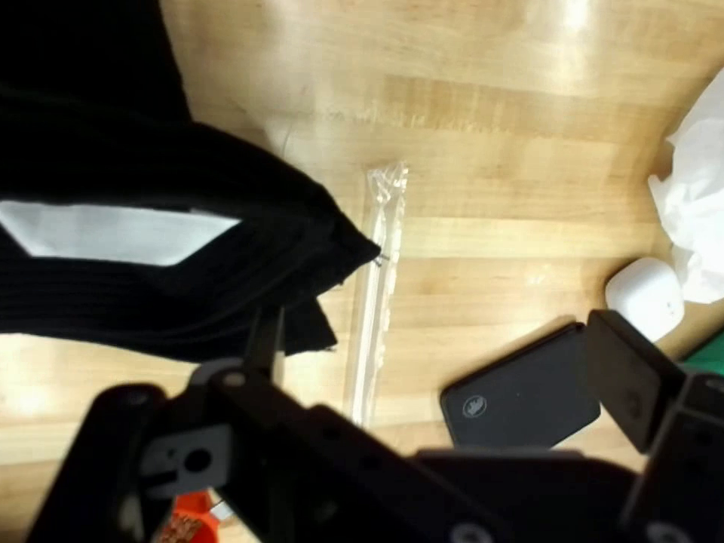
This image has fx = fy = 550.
The point at x=467, y=351 lies at roughly fifteen inches from the camera.
The point at x=677, y=95 has a depth from the camera of fourteen inches.
The picture puts the point at x=418, y=133 at a depth of twelve inches.
The depth at the point at x=504, y=35 is twelve inches.
The depth of the point at x=356, y=67 is eleven inches.
Along the camera's viewing axis, the point at x=79, y=111 is nine inches out.
